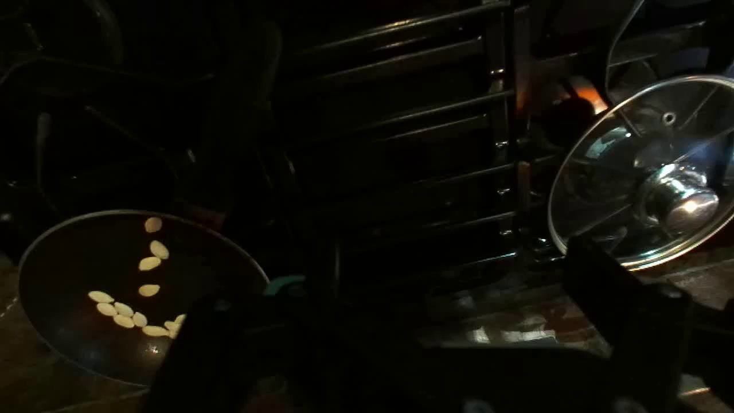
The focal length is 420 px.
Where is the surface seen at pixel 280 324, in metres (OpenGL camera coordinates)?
(-0.023, -0.031, -0.110)

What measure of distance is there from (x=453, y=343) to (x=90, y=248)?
1.349 ft

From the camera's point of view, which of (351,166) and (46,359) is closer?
(351,166)

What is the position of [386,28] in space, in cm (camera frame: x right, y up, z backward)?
(1.2, 13.4, -31.4)

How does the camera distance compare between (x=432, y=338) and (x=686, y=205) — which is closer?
(x=686, y=205)

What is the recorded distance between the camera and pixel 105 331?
395 millimetres

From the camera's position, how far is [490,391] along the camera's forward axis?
0.252 ft

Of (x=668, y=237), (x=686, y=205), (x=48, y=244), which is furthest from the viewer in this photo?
(x=668, y=237)

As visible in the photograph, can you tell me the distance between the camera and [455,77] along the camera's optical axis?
0.35m

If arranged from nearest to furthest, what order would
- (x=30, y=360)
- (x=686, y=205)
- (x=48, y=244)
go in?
(x=48, y=244)
(x=686, y=205)
(x=30, y=360)

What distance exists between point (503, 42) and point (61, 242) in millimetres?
378

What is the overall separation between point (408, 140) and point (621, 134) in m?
0.20

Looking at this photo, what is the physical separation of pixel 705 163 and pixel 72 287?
22.96 inches

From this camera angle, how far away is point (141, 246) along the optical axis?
1.174ft

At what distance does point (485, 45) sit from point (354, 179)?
0.522 ft

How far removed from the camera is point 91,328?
0.39m

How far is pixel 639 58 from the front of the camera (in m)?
0.35

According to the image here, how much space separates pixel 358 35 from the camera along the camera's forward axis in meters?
0.31

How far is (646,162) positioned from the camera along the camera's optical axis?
392 mm

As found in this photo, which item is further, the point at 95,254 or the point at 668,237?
the point at 668,237

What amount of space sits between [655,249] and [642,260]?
0.01 m

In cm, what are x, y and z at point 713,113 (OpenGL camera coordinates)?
(30.4, 8.4, -37.3)

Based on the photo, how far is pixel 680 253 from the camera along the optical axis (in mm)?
409
